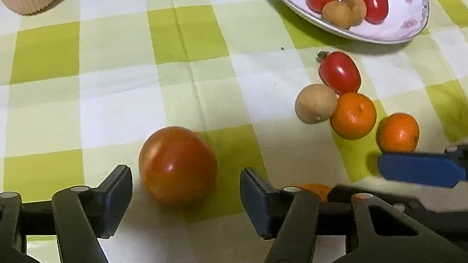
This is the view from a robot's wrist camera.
If the large tomato at <339, 72> stays put and the brown round fruit at <178, 165> is nudged sideways toward it, is the brown round fruit at <178, 165> nudged right or left? -> Right
With y measured upward from the image's bottom edge, is the y of the brown round fruit at <178, 165> less than the y of the large tomato at <339, 72>? -> Yes
Of the large tomato at <339, 72> or the brown round fruit at <178, 165>, which one would someone be wrong to call the one on the right in this photo? -> The brown round fruit
